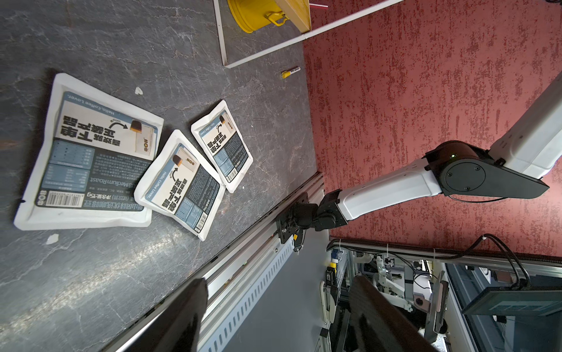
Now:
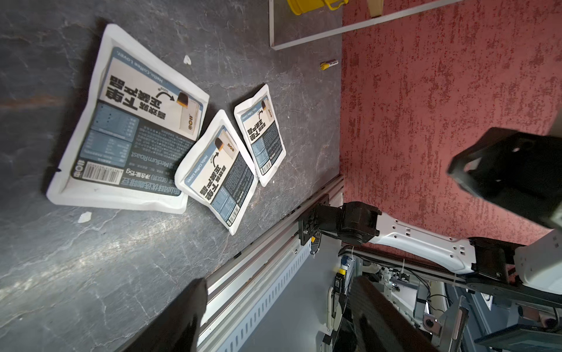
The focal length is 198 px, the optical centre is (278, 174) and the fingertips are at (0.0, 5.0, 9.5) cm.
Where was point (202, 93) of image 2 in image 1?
[156, 117]
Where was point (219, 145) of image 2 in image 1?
[177, 161]
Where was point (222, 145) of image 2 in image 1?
[181, 160]
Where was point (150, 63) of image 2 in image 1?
[101, 100]
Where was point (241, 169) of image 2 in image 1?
[205, 180]
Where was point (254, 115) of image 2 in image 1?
[213, 129]
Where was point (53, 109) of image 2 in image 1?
[13, 151]
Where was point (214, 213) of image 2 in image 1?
[180, 222]
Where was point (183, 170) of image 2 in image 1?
[143, 188]
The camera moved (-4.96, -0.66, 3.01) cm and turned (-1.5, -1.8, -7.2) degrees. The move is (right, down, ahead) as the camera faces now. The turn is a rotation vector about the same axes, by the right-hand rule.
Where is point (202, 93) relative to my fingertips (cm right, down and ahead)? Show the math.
Match in image 1: (156, 117)
Lens distortion: small
With the camera's turn undone = (156, 117) rotated by (1.5, 1.8, 7.2) degrees = (172, 98)
Shift in x = 172 - 202 = -30 px
Pixels from centre = 172 - 278 = -106 px
Depth = (focal length * move right - pixels from centre * move ahead) / shift = (198 * (-4.96) - (-106) * 3.01) / (-30) = (-982.08 - (-319.06)) / (-30) = -663.02 / (-30) = 22.1 cm
Right of the camera ≈ -8.5 cm
Down from the camera ≈ -8.5 cm
Offset = (right, down, depth) - fingertips = (-8.5, -8.5, 22.1) - (0.0, 5.0, 9.5) = (-8.5, -13.5, 12.6) cm
Between the fingers? no
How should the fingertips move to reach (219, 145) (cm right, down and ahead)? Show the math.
Match in image 1: (177, 161)
Lens distortion: small
With the camera's turn undone = (177, 161) rotated by (1.5, 1.8, 7.2) degrees = (187, 144)
Shift in x = 187 - 219 = -32 px
Pixels from centre = 187 - 278 = -91 px
Depth = (focal length * move right - pixels from centre * move ahead) / shift = (198 * (-4.96) - (-91) * 3.01) / (-32) = (-982.08 - (-273.91)) / (-32) = -708.17 / (-32) = 22.1 cm
Right of the camera ≈ -6.7 cm
Down from the camera ≈ -3.0 cm
Offset = (right, down, depth) - fingertips = (-6.7, -3.0, 22.1) - (0.0, 5.0, 9.5) = (-6.7, -8.0, 12.6) cm
Between the fingers? no
